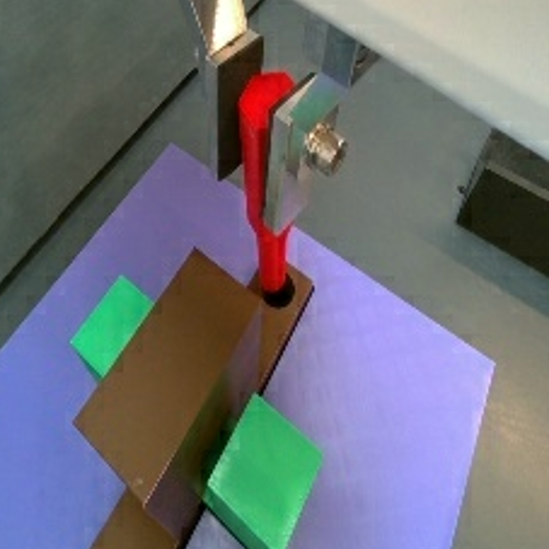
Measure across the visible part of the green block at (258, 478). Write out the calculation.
Real size ≈ 2.9 cm
Edge pixels: (221, 460), (303, 501)
Size in the image = √((303 − 221)² + (501 − 460)²) = 92 px
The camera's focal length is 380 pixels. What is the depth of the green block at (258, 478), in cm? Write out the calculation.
Depth = focal length × real size ÷ size in the image = 380 × 2.9 ÷ 92 = 12.0 cm
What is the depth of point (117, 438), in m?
0.11
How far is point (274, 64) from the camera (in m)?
0.41
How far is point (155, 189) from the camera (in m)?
0.26
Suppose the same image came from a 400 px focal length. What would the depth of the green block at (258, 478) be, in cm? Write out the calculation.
Depth = focal length × real size ÷ size in the image = 400 × 2.9 ÷ 92 = 12.6 cm
